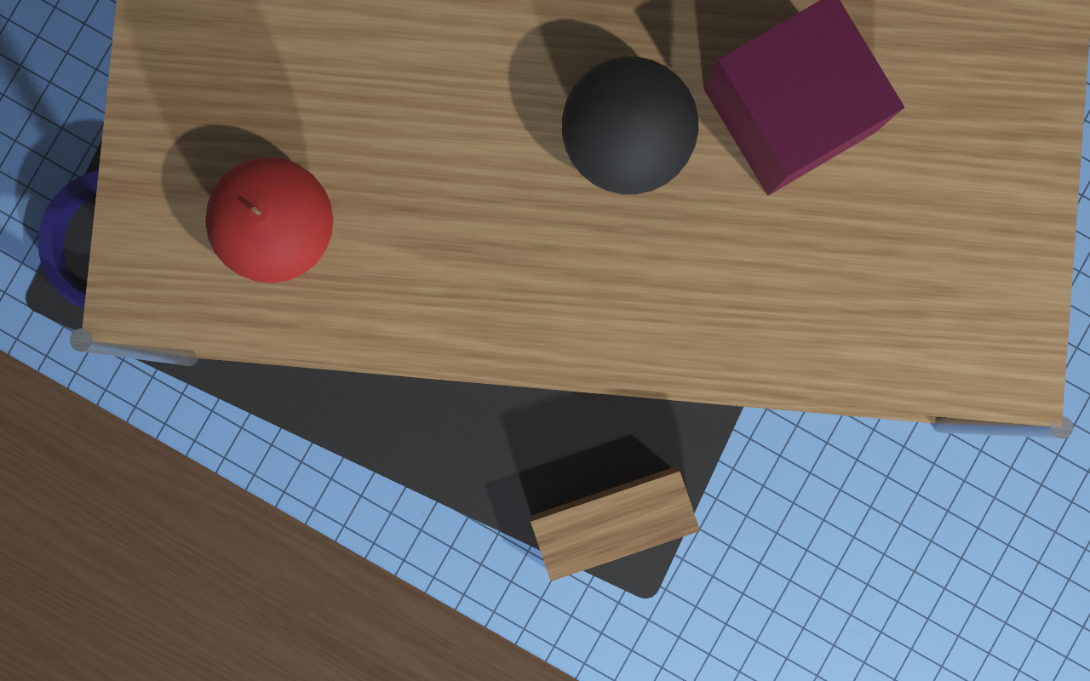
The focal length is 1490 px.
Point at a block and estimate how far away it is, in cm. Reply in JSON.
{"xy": [614, 523], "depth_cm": 91.9}
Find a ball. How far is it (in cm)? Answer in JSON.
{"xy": [629, 125], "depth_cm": 69.1}
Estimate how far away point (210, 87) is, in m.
0.759
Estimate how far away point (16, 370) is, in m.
1.702
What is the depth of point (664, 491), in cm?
92.0
